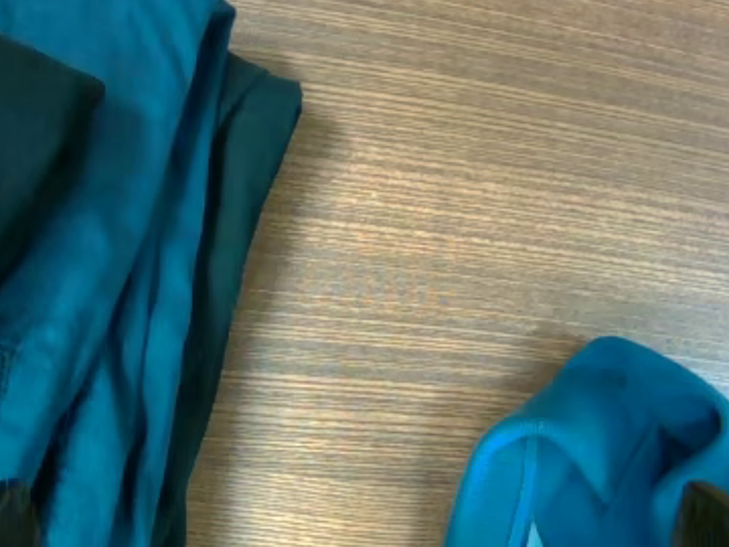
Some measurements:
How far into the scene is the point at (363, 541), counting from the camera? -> That's 273mm.
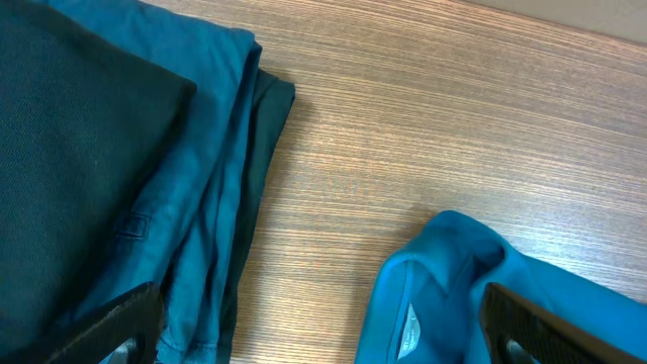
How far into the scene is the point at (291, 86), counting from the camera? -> That's 249mm.
